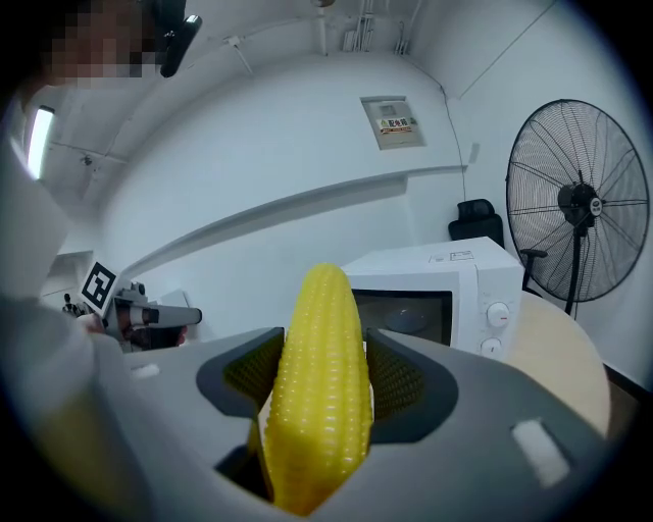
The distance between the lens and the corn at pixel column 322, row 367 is 6.3 cm.
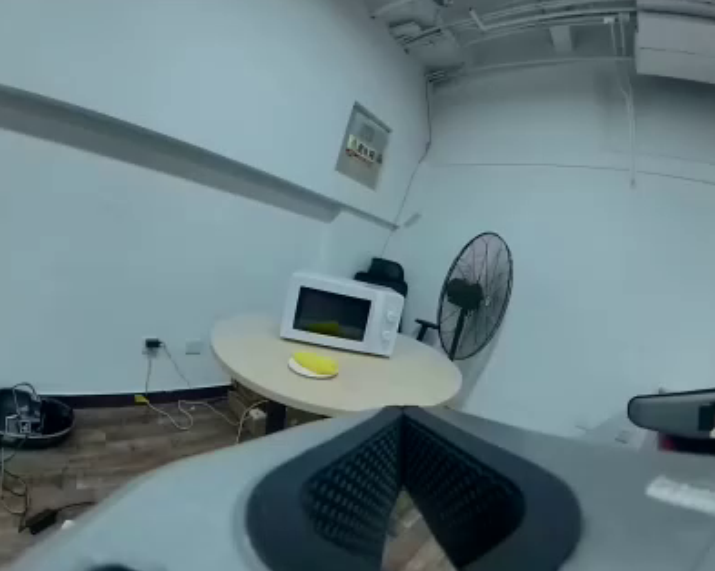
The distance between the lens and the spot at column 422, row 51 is 194.9 cm.
